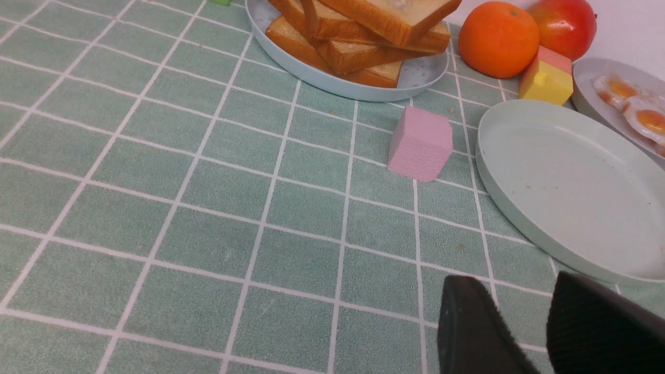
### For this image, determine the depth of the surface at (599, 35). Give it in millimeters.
537 mm

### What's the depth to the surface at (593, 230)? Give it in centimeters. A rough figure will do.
34 cm

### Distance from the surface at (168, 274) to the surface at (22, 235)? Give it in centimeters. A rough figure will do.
7 cm

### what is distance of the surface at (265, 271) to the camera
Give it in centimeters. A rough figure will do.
26 cm

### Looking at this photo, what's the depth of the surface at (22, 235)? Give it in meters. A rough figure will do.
0.23 m

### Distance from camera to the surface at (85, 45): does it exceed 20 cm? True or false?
true

